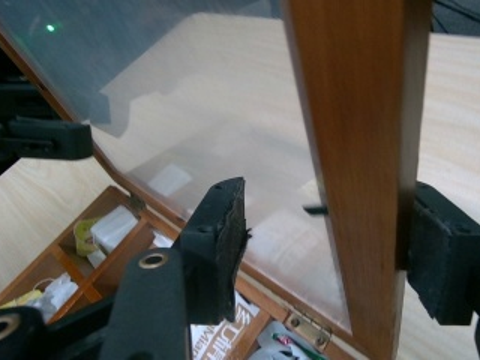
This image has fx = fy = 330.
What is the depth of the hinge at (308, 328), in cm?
16.5
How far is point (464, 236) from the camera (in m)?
0.07
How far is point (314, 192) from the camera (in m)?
0.08
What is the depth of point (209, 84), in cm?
8.4
